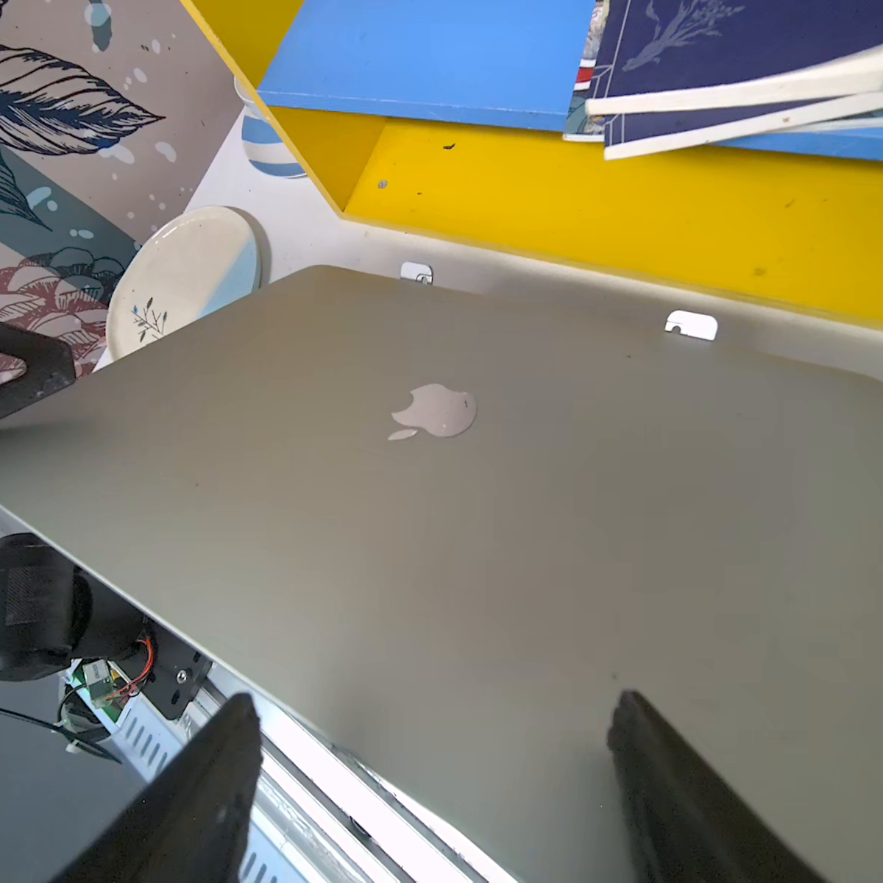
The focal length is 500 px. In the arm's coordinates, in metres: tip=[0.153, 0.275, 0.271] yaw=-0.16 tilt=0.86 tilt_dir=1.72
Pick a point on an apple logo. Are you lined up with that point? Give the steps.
Apple logo: pixel (443, 409)
Going straight down, the gripper lands at: (461, 706)
Gap right in the picture ~ -0.023 m
Gap up in the picture ~ 0.091 m
Picture right, in the arm's axes = (cos(yaw), sin(yaw)) = (cos(-0.16), sin(-0.16)) = (0.987, -0.159)
Picture up, in the arm's axes = (-sin(yaw), cos(yaw)) = (0.159, 0.987)
Move = gap right * picture right + gap up * picture up = -0.023 * (0.987, -0.159) + 0.091 * (0.159, 0.987) = (-0.008, 0.093) m
Target = tip + move = (0.153, 0.275) + (-0.008, 0.093) = (0.145, 0.368) m
Distance to move = sqrt((-0.008)**2 + 0.093**2) = 0.093 m
Lined up (within 0.02 m)? 0.093 >= 0.02, so no
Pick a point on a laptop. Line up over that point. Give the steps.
Laptop: pixel (664, 528)
Going straight down, the gripper lands at: (461, 706)
Gap right in the picture ~ 0.049 m
Gap up in the picture ~ 0.041 m
Picture right, in the arm's axes = (cos(yaw), sin(yaw)) = (cos(-0.16), sin(-0.16)) = (0.987, -0.159)
Picture up, in the arm's axes = (-sin(yaw), cos(yaw)) = (0.159, 0.987)
Move = gap right * picture right + gap up * picture up = 0.049 * (0.987, -0.159) + 0.041 * (0.159, 0.987) = (0.055, 0.033) m
Target = tip + move = (0.153, 0.275) + (0.055, 0.033) = (0.208, 0.308) m
Distance to move = sqrt(0.055**2 + 0.033**2) = 0.064 m
Lined up before moving (within 0.02 m)? 0.064 >= 0.02, so no
